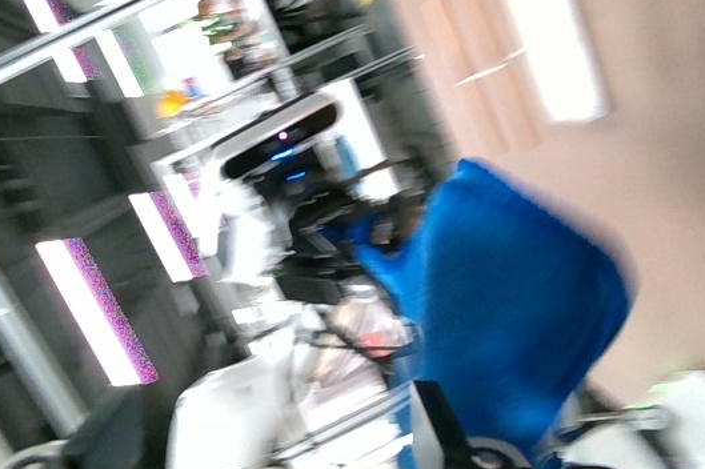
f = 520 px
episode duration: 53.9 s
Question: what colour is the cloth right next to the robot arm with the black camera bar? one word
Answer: Blue

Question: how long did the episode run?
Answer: The episode ran for 53.9 s.

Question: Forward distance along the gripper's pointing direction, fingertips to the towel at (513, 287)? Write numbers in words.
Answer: three centimetres

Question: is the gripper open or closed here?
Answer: It looks closed on the blue cloth, though the blur makes it hard to be certain.

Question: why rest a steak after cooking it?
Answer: Resting lets the juices settle so less runs out when you cut it.

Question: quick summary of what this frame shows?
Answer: A blurry, tilted wrist view of a blue cloth in front of a white and black robot with a camera bar, in a room with bright ceiling lights.

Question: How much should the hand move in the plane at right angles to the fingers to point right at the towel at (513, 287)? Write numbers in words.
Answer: right: nine centimetres, then up: three centimetres

